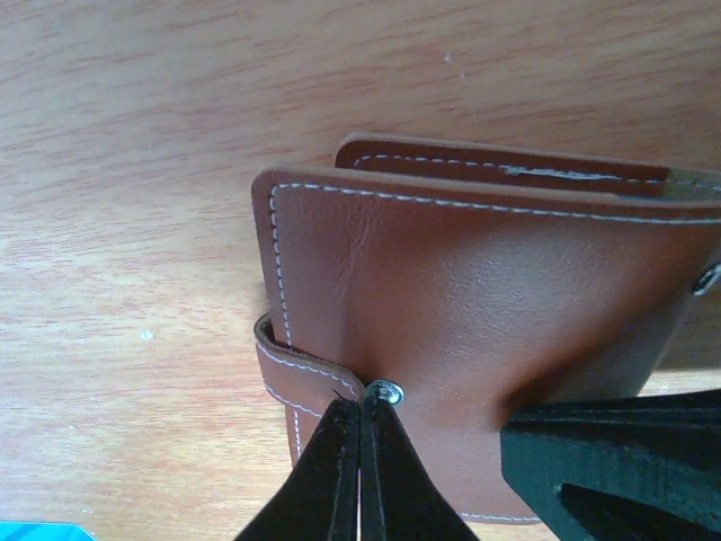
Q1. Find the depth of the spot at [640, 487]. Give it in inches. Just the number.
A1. 2.7

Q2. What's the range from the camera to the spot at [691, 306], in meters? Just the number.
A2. 0.086

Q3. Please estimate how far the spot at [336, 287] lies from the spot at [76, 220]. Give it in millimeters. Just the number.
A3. 63

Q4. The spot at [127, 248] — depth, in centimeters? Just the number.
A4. 10.3

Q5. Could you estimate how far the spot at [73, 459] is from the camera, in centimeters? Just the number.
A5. 17.1

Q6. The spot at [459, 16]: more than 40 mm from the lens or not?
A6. Yep.

